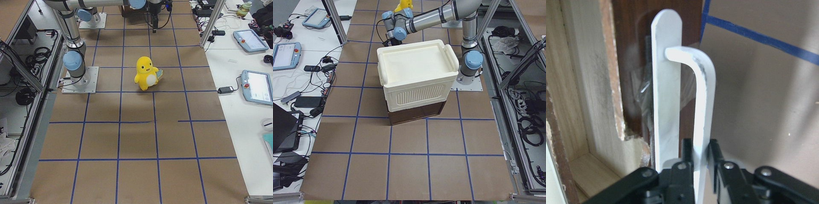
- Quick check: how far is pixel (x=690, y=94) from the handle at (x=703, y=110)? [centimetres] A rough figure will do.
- 4 cm
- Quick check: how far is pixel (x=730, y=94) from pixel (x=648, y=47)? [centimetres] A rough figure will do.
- 19 cm
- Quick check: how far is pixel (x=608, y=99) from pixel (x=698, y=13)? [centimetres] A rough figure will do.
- 28 cm
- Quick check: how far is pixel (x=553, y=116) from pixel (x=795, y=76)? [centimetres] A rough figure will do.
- 26 cm
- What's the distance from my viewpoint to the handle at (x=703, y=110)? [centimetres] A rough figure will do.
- 12 cm
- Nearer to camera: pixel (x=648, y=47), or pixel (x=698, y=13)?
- Pixel (x=648, y=47)
